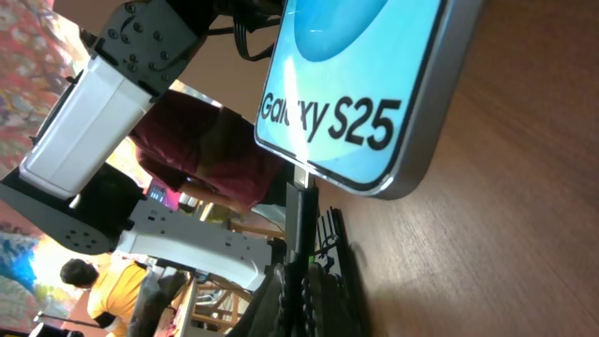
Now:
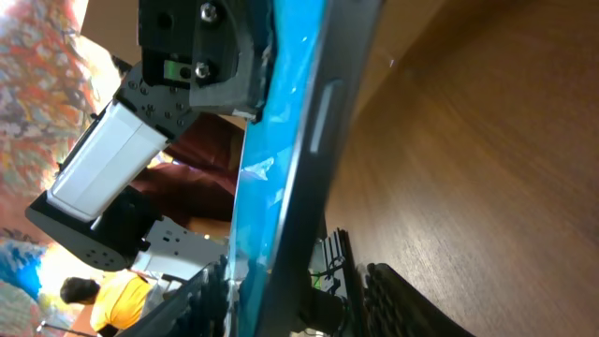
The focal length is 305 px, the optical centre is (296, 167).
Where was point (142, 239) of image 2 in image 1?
[126, 218]
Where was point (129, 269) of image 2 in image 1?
[117, 252]
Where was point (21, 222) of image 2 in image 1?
[9, 213]
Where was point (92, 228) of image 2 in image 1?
[71, 206]
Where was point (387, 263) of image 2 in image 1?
[382, 240]
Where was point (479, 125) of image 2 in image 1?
[475, 95]
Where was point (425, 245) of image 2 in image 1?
[420, 220]
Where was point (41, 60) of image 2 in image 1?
[18, 44]
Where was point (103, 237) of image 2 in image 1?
[83, 215]
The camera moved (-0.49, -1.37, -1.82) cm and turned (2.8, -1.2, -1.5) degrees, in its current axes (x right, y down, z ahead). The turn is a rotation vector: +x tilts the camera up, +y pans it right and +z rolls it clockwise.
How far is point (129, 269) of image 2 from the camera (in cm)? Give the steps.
In image 1: (117, 252)
Lens distortion: small
With the camera's turn undone = (117, 252) rotated by (-2.8, 1.2, 1.5) degrees = (121, 262)
Parallax in x = 121 − 129 = -8 px, too small to triangulate
Estimated depth ≈ 36.7 cm
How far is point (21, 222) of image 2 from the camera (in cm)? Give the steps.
In image 1: (9, 213)
Lens distortion: small
With the camera's turn undone = (9, 213) rotated by (-2.8, 1.2, 1.5) degrees = (17, 220)
Parallax in x = 17 − 21 = -4 px, too small to triangulate
Estimated depth ≈ 267.2 cm
